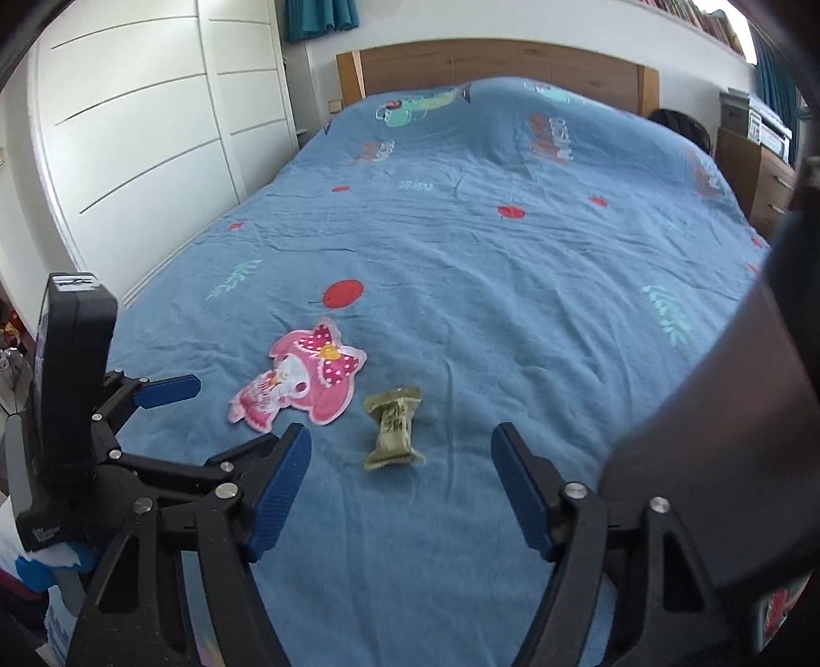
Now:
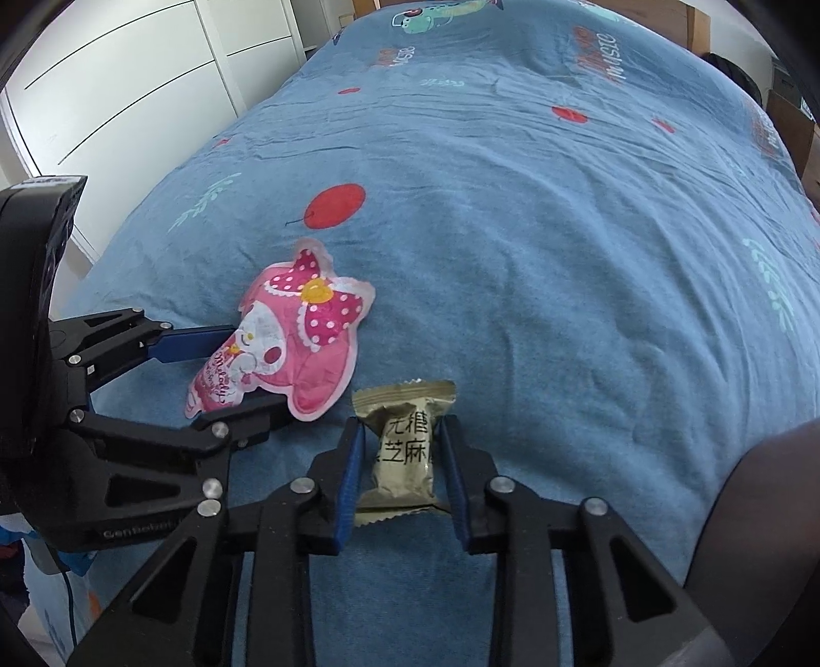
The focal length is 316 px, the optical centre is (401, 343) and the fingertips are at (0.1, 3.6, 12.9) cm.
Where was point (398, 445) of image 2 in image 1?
[389, 423]
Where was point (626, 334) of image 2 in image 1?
[519, 362]
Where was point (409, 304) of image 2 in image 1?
[391, 350]
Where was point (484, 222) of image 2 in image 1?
[437, 306]
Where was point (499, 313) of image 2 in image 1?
[443, 354]
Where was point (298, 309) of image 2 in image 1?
[318, 361]
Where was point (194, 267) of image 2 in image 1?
[236, 325]
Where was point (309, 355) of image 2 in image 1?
[324, 389]
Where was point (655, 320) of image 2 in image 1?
[541, 353]
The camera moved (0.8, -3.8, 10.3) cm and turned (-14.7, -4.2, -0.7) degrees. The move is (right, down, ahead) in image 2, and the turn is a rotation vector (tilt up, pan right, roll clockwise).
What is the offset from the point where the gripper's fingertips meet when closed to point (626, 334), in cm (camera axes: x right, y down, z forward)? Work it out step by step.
In image 1: (519, 362)
Lens distortion: too large to triangulate
Estimated depth ≈ 11.2 cm
Right of the camera ≈ 9.8 cm
Down from the camera ≈ -0.4 cm
Offset = (right, down, depth) - fingertips = (9.8, -0.4, 11.2) - (0.1, 3.6, 12.9) = (9.7, -4.0, -1.7) cm
Between the fingers? no
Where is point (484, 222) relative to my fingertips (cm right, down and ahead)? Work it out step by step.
In image 1: (437, 306)
Lens distortion: too large to triangulate
Estimated depth ≈ 15.6 cm
Right of the camera ≈ 4.5 cm
Down from the camera ≈ -6.4 cm
Offset = (right, down, depth) - fingertips = (4.5, -6.4, 15.6) - (0.1, 3.6, 12.9) = (4.4, -10.0, 2.7) cm
Between the fingers? no
